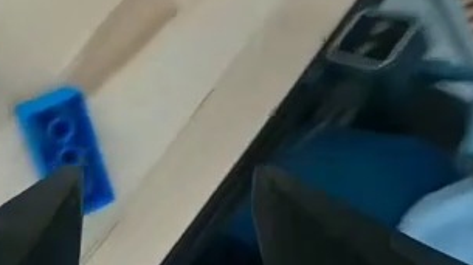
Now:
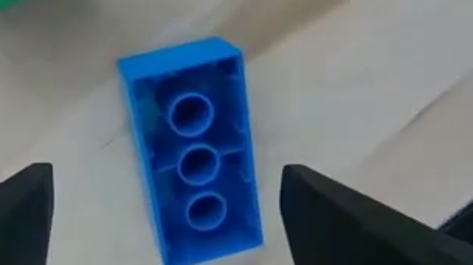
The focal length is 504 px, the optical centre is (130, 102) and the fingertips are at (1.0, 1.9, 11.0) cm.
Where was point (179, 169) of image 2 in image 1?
[60, 163]
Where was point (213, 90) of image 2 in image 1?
[70, 115]
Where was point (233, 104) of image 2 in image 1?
[83, 122]
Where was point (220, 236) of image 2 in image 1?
[90, 200]
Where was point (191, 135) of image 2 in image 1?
[63, 142]
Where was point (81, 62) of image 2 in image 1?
out of view
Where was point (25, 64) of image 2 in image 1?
out of view
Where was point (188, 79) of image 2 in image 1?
[56, 111]
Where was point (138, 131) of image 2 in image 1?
[33, 144]
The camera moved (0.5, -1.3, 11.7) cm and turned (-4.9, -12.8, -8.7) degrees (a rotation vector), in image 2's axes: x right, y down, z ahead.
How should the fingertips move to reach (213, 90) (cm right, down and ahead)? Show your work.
In image 1: (70, 115)
Lens distortion: small
With the camera's turn undone = (70, 115) rotated by (4.9, 12.8, 8.7) degrees = (185, 71)
Parallax in x = 185 - 213 = -28 px
Pixels from centre = 185 - 130 = 55 px
Depth = (focal length × move right - pixels from centre × move ahead) / parallax = (504 × 0.5 - 55 × 11.7) / (-28) = (252 - 643.5) / (-28) = -391.5 / (-28) = 14.0 cm
Right of the camera = (x - centre x) × depth / focal length = (213 - 130) × 14.0 / 504 = 2.3 cm
Down from the camera = (y - centre y) × depth / focal length = (90 - 102) × 14.0 / 504 = -0.3 cm
Offset = (right, down, depth) - fingertips = (2.3, -0.3, 14.0) - (1.0, 1.9, 11.0) = (1.3, -2.2, 3.0) cm
Between the fingers? no
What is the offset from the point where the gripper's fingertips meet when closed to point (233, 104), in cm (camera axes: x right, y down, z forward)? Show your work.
In image 1: (83, 122)
Lens distortion: small
With the camera's turn undone = (83, 122) rotated by (4.9, 12.8, 8.7) degrees = (197, 80)
Parallax in x = 197 - 233 = -36 px
Pixels from centre = 197 - 130 = 67 px
Depth = (focal length × move right - pixels from centre × move ahead) / parallax = (504 × 0.5 - 67 × 11.7) / (-36) = (252 - 783.9) / (-36) = -531.9 / (-36) = 14.8 cm
Right of the camera = (x - centre x) × depth / focal length = (233 - 130) × 14.8 / 504 = 3.0 cm
Down from the camera = (y - centre y) × depth / focal length = (104 - 102) × 14.8 / 504 = 0.1 cm
Offset = (right, down, depth) - fingertips = (3.0, 0.1, 14.8) - (1.0, 1.9, 11.0) = (2.0, -1.8, 3.8) cm
Between the fingers? no
